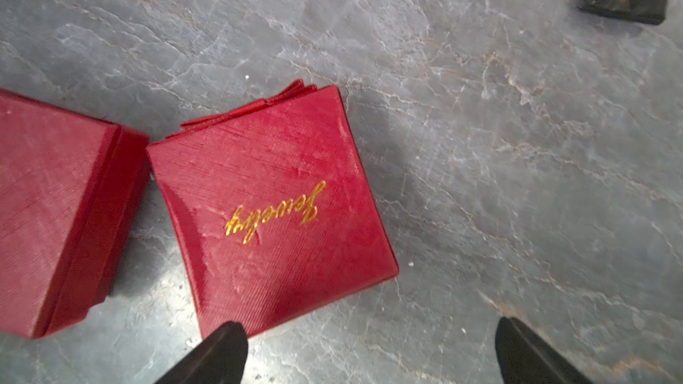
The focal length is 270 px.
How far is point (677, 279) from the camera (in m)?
0.169
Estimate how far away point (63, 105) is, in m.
0.144
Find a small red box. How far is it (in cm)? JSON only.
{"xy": [71, 168], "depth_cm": 10.9}
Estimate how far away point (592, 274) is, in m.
0.165
